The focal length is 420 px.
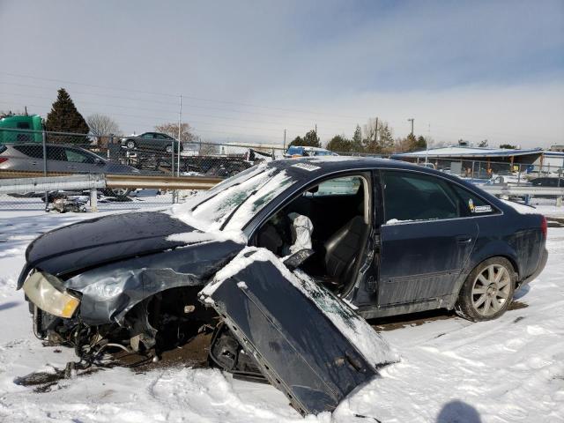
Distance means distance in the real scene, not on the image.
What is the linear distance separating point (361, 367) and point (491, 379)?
1.03 m

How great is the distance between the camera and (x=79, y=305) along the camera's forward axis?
2.63 meters

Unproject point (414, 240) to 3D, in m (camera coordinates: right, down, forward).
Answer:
(1.16, 0.25, 3.68)

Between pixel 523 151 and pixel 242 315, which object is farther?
pixel 523 151

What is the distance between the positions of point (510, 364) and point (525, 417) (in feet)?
2.32

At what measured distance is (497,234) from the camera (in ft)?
13.6

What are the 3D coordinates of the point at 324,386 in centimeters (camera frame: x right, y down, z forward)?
(26, 107, 258)

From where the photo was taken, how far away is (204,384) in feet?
9.46

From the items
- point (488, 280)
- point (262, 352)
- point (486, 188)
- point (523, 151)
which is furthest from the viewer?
point (523, 151)

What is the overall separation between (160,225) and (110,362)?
109cm

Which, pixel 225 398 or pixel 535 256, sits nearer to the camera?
pixel 225 398

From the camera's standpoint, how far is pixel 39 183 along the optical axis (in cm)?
852

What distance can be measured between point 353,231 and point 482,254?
1.29 meters

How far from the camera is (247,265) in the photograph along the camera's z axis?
9.28 ft

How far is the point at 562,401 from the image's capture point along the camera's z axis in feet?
9.33

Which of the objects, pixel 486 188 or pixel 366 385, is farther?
pixel 486 188

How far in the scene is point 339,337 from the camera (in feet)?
9.40

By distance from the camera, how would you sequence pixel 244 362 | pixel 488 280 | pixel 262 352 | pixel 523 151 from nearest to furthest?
pixel 262 352 → pixel 244 362 → pixel 488 280 → pixel 523 151

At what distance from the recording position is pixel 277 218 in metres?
3.64

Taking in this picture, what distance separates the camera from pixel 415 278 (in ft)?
12.2

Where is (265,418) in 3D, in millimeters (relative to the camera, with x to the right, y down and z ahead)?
(-98, 1239, 2535)

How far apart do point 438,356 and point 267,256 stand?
5.52 feet

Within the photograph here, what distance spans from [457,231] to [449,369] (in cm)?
130
